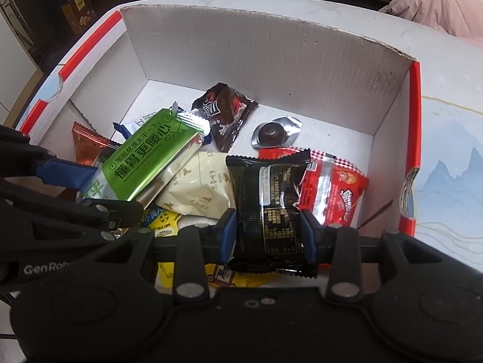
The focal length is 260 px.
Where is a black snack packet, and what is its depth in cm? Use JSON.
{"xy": [226, 107], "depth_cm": 23.0}
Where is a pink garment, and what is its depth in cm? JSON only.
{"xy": [442, 7], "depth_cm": 46.4}
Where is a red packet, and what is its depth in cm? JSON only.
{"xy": [332, 187], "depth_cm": 19.7}
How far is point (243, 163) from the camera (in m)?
0.15
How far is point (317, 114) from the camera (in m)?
0.26
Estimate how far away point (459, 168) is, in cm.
24.1
